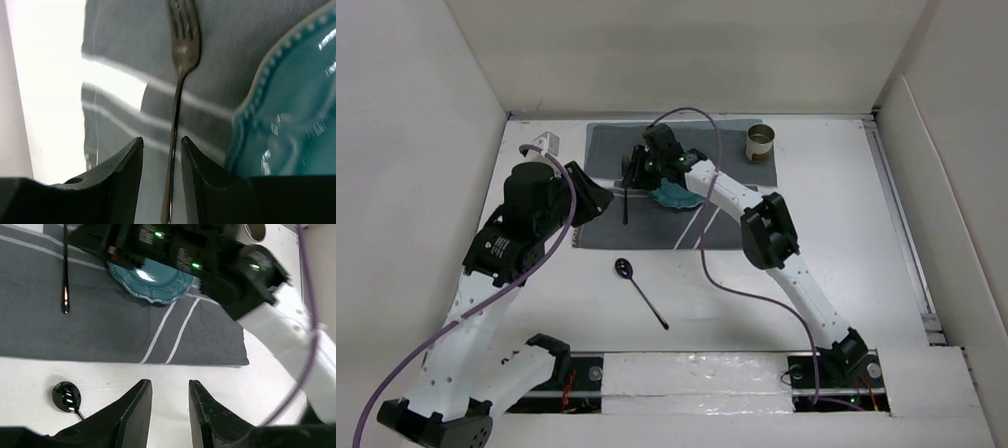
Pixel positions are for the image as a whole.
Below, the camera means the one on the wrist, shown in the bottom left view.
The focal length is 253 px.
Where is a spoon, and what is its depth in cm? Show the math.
Pixel: (66, 395)
Edge pixels: (54, 403), (80, 399)
Span in the image = sqrt((80 - 54)^2 + (403 - 399)^2) = 26 px
Physical span: about 3.8 cm
Depth = focal length * physical span / span in the image = 253 * 3.8 / 26 = 37.0 cm
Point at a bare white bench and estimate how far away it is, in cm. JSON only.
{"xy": [9, 384], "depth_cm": 34.1}
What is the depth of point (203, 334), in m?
0.547
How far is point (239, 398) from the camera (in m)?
0.607
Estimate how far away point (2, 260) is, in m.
0.341
